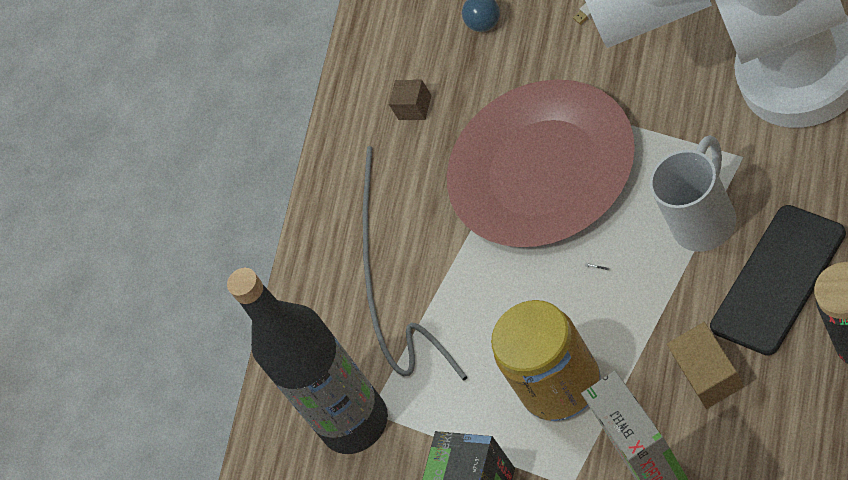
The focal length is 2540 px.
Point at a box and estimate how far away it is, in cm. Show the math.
Position in the image: (632, 431)
Edges: (615, 446), (653, 423)
Size in the image = sqrt((653 - 615)^2 + (446 - 423)^2) = 44 px
Real size: about 4.0 cm
Depth = focal length * real size / size in the image = 2540 * 4.0 / 44 = 230.9 cm
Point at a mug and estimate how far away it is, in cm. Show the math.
Position in the image: (694, 197)
Edges: (677, 151), (721, 243)
Size in the image = sqrt((721 - 677)^2 + (243 - 151)^2) = 102 px
Real size: about 10.6 cm
Depth = focal length * real size / size in the image = 2540 * 10.6 / 102 = 264.0 cm
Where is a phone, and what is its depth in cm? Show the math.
Position in the image: (777, 279)
Edges: (739, 344), (816, 215)
Size in the image = sqrt((816 - 739)^2 + (344 - 215)^2) = 150 px
Real size: about 15.9 cm
Depth = focal length * real size / size in the image = 2540 * 15.9 / 150 = 269.2 cm
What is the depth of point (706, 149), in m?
2.583
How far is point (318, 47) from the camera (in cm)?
410.6
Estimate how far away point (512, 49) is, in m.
2.827
